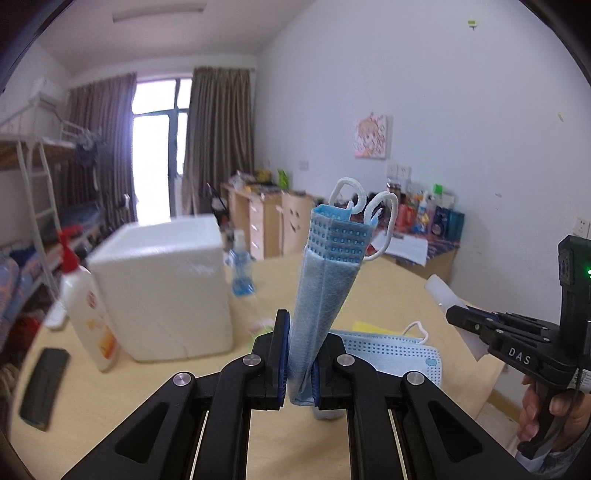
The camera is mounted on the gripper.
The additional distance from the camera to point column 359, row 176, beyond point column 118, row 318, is 4.3 ft.
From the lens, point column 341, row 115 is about 5.0 ft away.
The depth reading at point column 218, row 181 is 10.8 ft.
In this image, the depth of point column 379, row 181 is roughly 4.5 ft.
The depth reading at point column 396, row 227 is 3.5 ft.
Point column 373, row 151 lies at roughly 4.4 ft from the camera.
